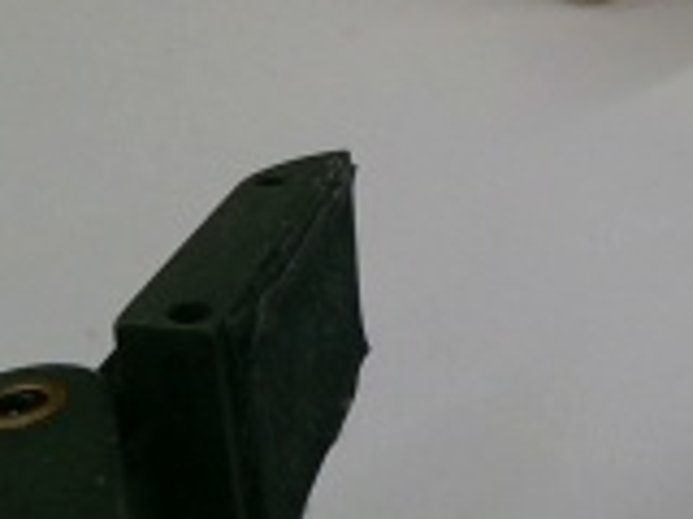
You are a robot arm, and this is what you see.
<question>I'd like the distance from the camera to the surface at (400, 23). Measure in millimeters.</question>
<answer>349 millimeters</answer>
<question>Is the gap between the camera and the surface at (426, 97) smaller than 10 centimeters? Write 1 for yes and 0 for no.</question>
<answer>0</answer>
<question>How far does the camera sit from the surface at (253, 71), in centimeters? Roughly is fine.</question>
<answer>34 centimeters</answer>
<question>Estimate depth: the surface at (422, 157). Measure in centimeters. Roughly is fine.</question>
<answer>29 centimeters</answer>
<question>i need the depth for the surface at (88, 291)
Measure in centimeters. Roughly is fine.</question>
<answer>27 centimeters</answer>
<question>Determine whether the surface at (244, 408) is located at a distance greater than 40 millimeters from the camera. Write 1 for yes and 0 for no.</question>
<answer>1</answer>
